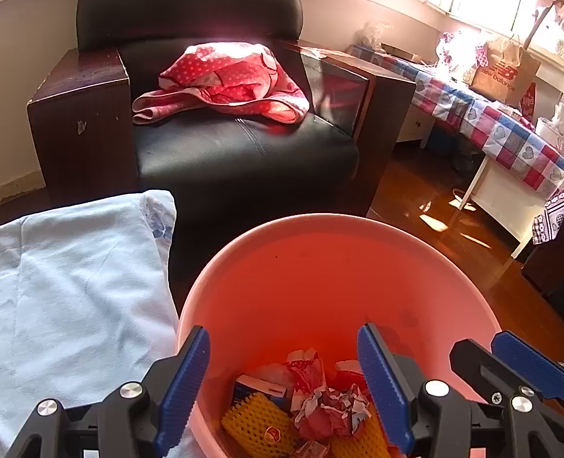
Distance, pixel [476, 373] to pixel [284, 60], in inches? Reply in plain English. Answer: The distance separating pixel [476, 373] and pixel [284, 60] is roughly 41.3in.
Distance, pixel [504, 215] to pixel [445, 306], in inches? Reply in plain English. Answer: The distance separating pixel [504, 215] and pixel [445, 306] is roughly 50.2in.
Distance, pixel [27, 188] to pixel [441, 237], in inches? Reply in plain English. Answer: The distance separating pixel [27, 188] and pixel [441, 237] is roughly 68.2in.
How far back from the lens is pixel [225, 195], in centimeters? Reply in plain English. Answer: The estimated depth of pixel [225, 195] from the camera is 63.8cm.
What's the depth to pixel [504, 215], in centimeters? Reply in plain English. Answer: The depth of pixel [504, 215] is 114.2cm.
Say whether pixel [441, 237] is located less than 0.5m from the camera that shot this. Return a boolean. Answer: false
